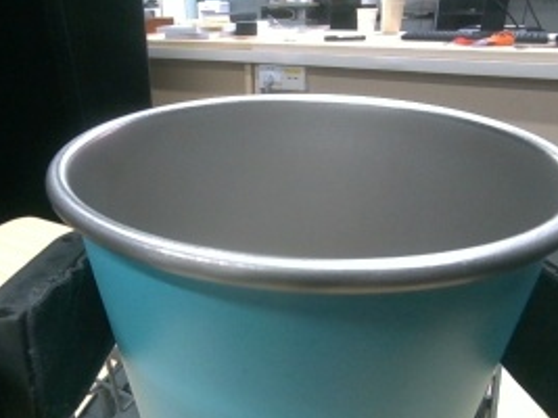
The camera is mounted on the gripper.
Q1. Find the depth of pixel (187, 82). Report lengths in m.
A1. approximately 1.788 meters

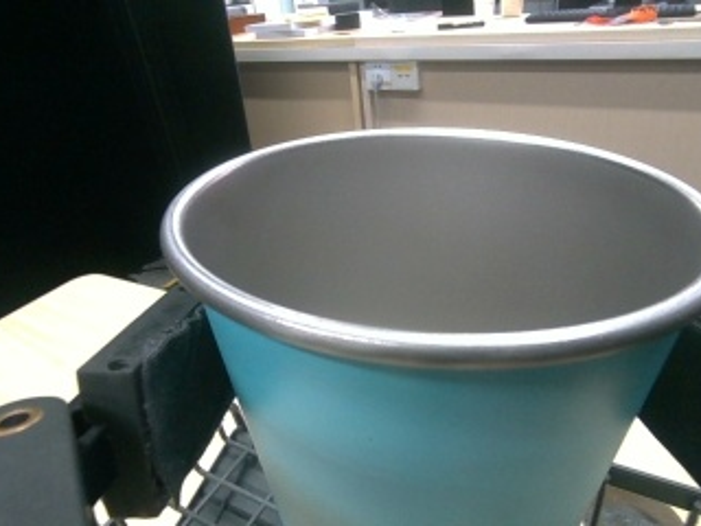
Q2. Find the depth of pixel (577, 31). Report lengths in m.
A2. approximately 1.176 meters

